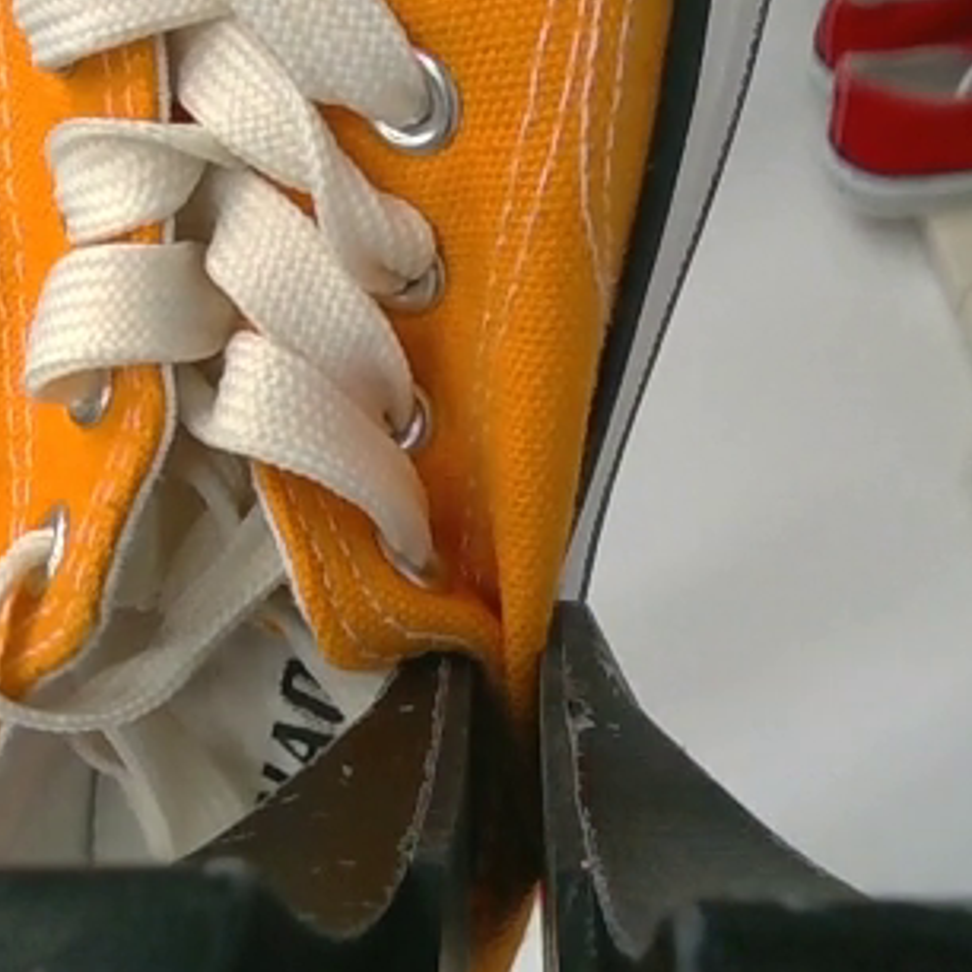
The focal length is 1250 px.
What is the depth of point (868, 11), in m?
0.61
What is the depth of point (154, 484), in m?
0.13
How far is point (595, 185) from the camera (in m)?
0.11
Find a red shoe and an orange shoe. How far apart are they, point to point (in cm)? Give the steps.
Red shoe: pixel (938, 128), depth ≈ 58.8 cm
Orange shoe: pixel (338, 74), depth ≈ 11.3 cm
Gap across the image ≈ 23.8 cm
Depth gap = 58.8 − 11.3 = 47.5 cm
Straight-line distance = √(gap across the image² + depth gap²) = √(23.8² + 47.5²) = 53.1 cm
